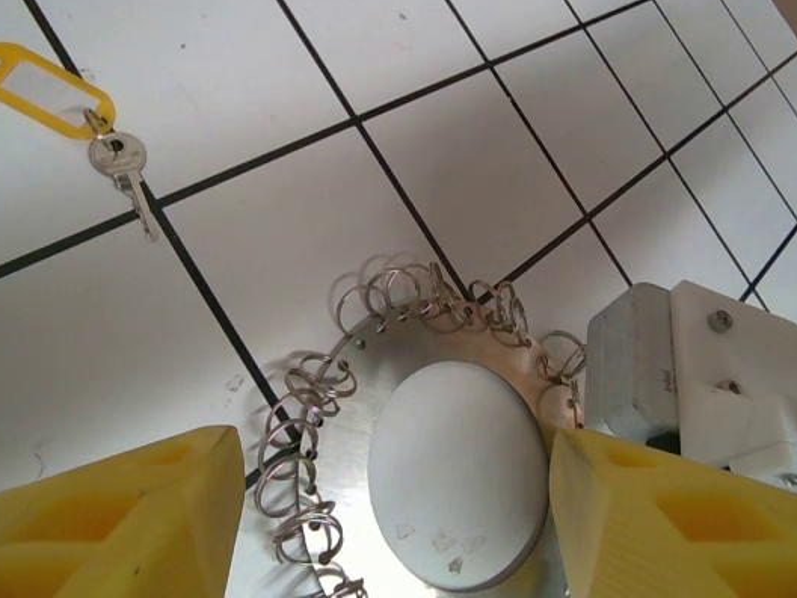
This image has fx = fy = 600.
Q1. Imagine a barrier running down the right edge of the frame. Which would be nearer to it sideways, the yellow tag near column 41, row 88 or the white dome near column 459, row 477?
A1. The white dome

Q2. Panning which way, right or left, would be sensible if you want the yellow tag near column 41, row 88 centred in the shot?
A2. Left

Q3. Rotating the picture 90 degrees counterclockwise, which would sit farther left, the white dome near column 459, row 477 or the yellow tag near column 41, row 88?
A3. The yellow tag

